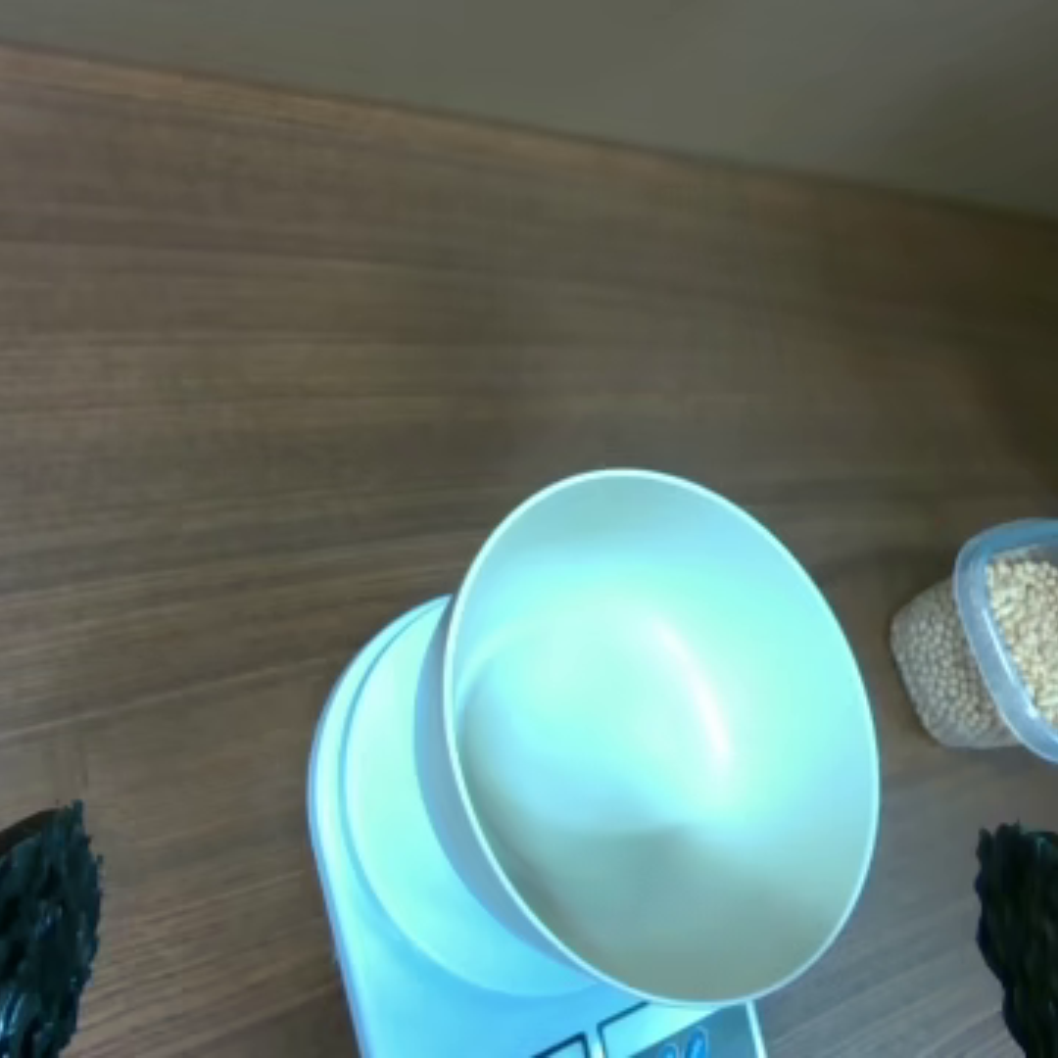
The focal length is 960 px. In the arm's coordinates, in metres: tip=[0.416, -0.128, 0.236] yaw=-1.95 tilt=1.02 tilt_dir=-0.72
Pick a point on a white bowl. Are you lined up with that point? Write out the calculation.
White bowl: at (648, 745)
Going straight down, the gripper lands at: (165, 967)
Offset right in the image ≈ 0.153 m
Offset up in the image ≈ 0.080 m
Image right, in the arm's axes = (cos(yaw), sin(yaw)) = (cos(-1.95), sin(-1.95)) = (-0.370, -0.929)
Image up, in the arm's axes = (-sin(yaw), cos(yaw)) = (0.929, -0.370)
Move = offset right · image right + offset up · image up = 0.153 · (-0.370, -0.929) + 0.080 · (0.929, -0.370) = (0.018, -0.172) m
Goal = tip + move = (0.416, -0.128) + (0.018, -0.172) = (0.434, -0.300) m
Length of the move = √(0.018² + (-0.172)²) = 0.173 m
Lined up (within 0.02 m)? 0.173 ≥ 0.02, so no
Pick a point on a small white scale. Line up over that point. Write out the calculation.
Small white scale: at (456, 994)
Going straight down, the gripper lands at: (165, 967)
Offset right in the image ≈ 0.087 m
Offset up in the image ≈ -0.006 m
Image right, in the arm's axes = (cos(yaw), sin(yaw)) = (cos(-1.95), sin(-1.95)) = (-0.370, -0.929)
Image up, in the arm's axes = (-sin(yaw), cos(yaw)) = (0.929, -0.370)
Move = offset right · image right + offset up · image up = 0.087 · (-0.370, -0.929) + (-0.006) · (0.929, -0.370) = (-0.038, -0.079) m
Goal = tip + move = (0.416, -0.128) + (-0.038, -0.079) = (0.378, -0.207) m
Length of the move = √((-0.038)² + (-0.079)²) = 0.088 m
Lined up before moving (within 0.02 m)? 0.088 ≥ 0.02, so no
